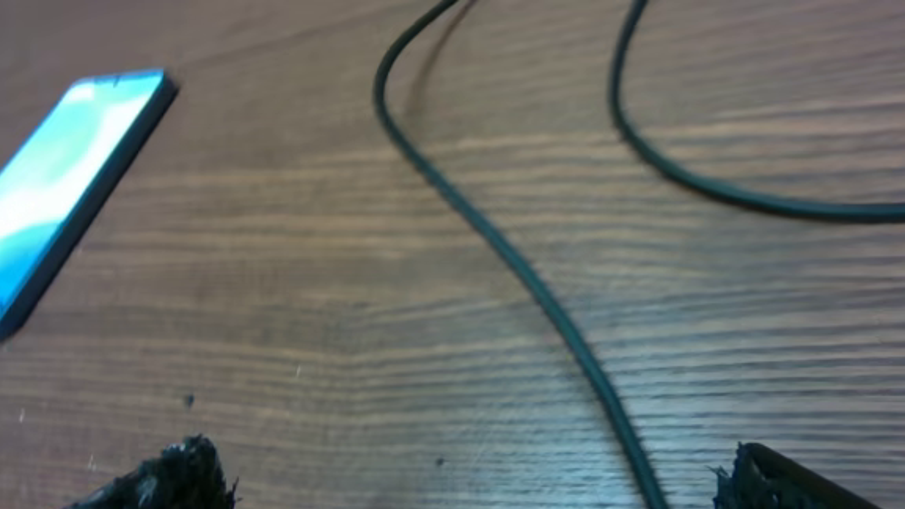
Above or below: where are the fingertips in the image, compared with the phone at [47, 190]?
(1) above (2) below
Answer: (2)
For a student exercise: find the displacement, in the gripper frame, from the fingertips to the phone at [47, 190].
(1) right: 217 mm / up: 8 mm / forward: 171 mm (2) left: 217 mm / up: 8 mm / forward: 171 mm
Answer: (2)
